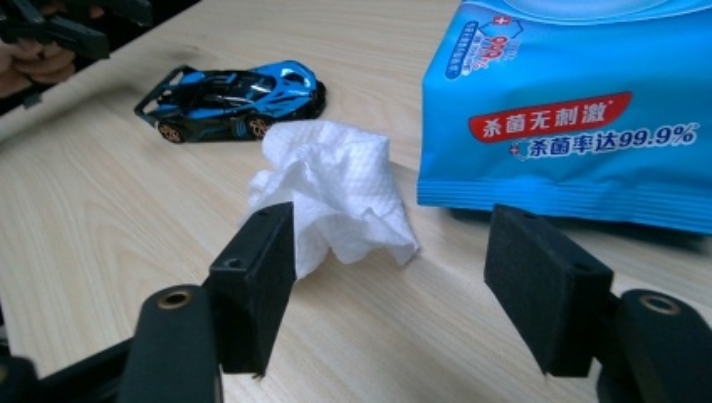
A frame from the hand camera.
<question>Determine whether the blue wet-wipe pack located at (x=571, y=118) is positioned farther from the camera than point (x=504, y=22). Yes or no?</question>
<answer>No.</answer>
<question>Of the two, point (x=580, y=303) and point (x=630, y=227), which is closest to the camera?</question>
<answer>Point (x=580, y=303).</answer>
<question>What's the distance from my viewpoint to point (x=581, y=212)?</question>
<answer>About 13.2 centimetres.</answer>
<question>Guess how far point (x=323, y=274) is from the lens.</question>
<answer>About 17.1 centimetres.</answer>
